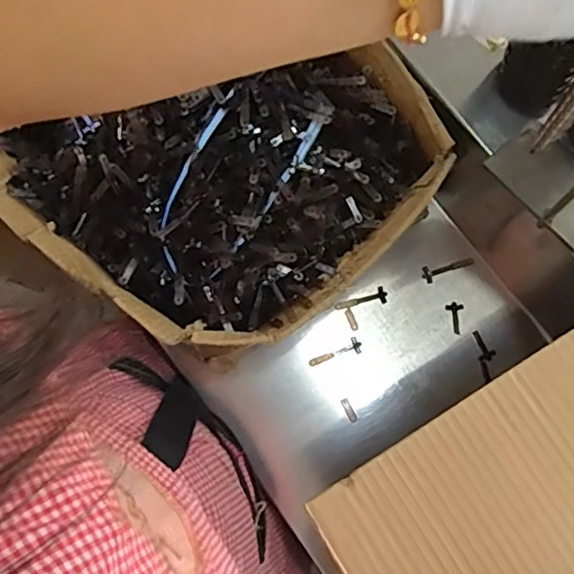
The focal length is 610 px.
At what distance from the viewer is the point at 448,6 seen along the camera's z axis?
195 millimetres

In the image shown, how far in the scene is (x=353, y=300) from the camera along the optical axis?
0.58m

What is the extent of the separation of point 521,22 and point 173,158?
0.33 meters

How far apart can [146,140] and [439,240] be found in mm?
290

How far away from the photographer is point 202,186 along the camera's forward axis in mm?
489

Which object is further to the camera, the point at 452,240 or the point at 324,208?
the point at 452,240

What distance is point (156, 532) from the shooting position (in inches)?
12.74

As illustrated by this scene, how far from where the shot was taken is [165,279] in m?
0.49

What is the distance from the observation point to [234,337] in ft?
1.49

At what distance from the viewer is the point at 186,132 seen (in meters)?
0.49

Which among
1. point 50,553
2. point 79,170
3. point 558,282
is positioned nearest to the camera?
point 50,553

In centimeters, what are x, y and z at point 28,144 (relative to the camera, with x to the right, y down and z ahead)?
(-21.2, -11.7, 49.9)

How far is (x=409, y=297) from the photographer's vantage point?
1.921 ft

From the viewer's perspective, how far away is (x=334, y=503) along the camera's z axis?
40.1 centimetres

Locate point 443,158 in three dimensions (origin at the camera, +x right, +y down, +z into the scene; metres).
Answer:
(0.122, -0.101, 0.475)

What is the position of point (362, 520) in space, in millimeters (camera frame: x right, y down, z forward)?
(49, 152, 396)

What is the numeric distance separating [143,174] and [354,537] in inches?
12.36

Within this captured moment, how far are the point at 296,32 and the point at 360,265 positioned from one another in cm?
26.9

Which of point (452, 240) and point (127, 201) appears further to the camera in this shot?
point (452, 240)

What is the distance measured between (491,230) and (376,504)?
0.32 metres

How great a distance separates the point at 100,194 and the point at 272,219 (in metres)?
0.14

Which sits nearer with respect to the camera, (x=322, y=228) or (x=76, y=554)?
(x=76, y=554)

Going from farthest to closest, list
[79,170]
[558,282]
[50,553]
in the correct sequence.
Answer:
[558,282], [79,170], [50,553]
